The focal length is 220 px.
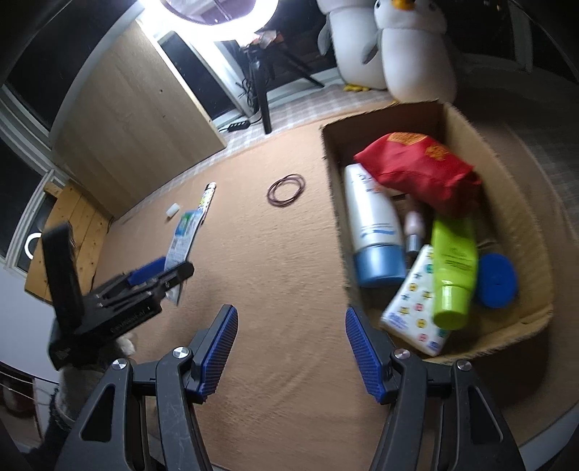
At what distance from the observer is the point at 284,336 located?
218mm

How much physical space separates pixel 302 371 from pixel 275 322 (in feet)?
0.20

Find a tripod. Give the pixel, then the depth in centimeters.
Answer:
(262,90), 35.0 centimeters

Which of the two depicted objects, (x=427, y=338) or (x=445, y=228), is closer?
(x=427, y=338)

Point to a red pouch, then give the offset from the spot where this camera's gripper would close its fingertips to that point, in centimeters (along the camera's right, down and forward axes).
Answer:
[415, 163], offset (10.8, -11.3, 3.2)

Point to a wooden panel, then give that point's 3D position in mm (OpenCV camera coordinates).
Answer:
[137,120], at (-366, -314, 371)

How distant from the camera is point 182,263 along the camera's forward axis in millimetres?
202

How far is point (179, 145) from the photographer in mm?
441

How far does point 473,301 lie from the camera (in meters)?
0.15

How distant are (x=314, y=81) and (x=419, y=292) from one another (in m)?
0.49

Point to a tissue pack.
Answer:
[413, 308]

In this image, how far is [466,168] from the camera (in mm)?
144

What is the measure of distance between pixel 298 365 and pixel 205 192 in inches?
13.07

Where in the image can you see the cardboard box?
(517, 326)

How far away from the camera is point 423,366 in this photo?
64 mm

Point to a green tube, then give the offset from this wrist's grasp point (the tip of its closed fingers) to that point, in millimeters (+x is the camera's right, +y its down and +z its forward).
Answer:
[452, 268], offset (112, -25, -2)

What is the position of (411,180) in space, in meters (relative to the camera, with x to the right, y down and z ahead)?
(0.105, -0.062, 0.167)

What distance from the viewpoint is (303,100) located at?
1.372 ft

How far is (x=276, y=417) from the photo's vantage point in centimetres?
18.2

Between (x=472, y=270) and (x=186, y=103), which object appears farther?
(x=186, y=103)

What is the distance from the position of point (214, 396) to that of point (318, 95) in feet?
1.89

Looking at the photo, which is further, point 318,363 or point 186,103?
point 186,103

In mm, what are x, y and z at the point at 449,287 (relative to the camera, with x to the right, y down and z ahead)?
(104, 23, 118)
